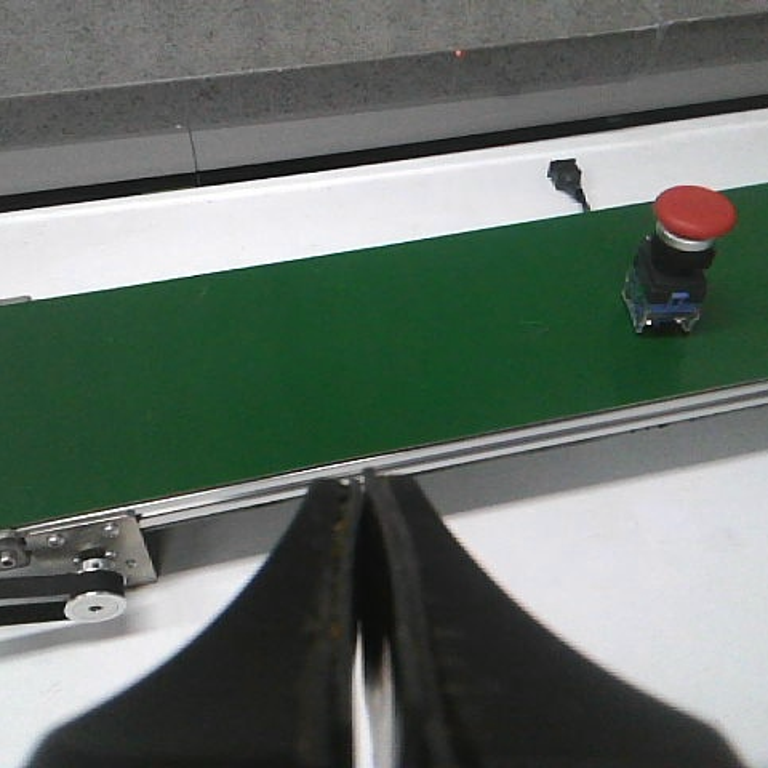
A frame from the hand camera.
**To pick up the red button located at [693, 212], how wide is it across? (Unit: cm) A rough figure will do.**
4 cm.

